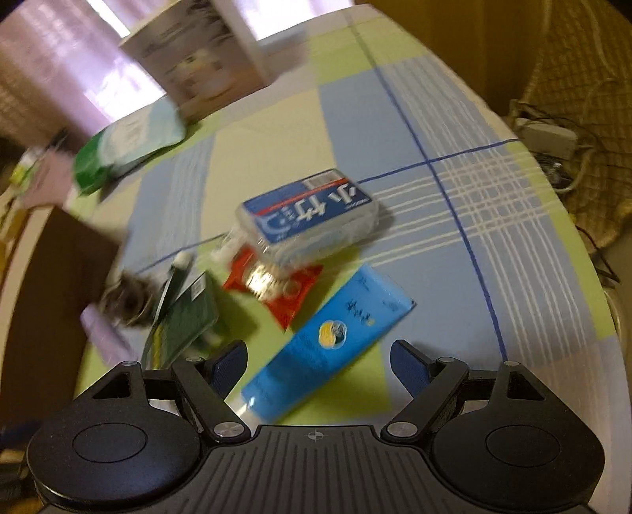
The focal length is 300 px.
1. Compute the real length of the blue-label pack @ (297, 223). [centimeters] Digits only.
9
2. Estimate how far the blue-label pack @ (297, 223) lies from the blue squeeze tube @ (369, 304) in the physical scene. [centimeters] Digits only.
7
